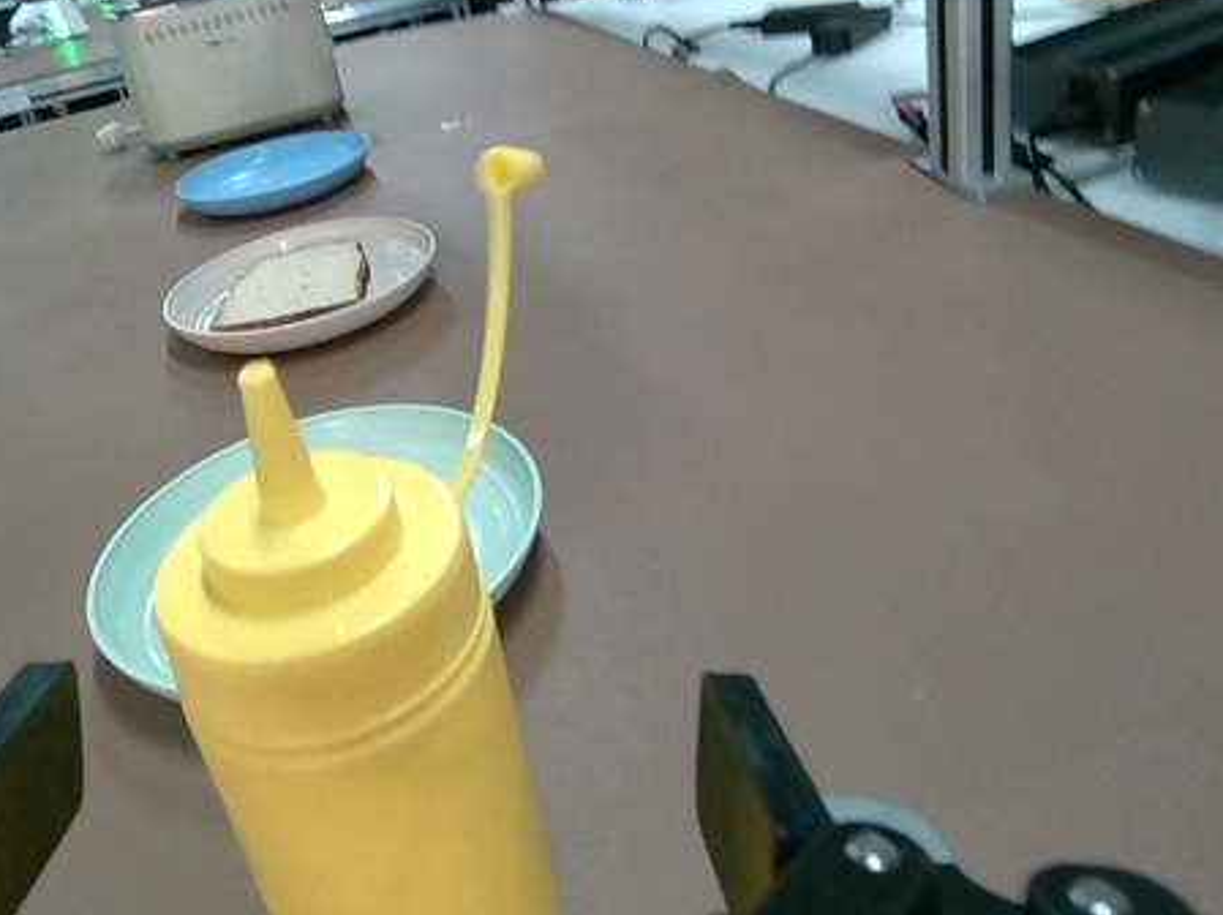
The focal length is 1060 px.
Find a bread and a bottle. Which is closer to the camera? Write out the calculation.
Bread: pixel (320, 279), depth ≈ 75.8 cm
Bottle: pixel (320, 600), depth ≈ 18.1 cm
Depths: 18.1 < 75.8
Answer: bottle
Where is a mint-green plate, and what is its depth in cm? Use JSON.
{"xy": [412, 431], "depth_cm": 52.6}
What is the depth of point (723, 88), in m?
1.070
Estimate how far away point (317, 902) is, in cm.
20.1
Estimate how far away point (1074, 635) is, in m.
0.352
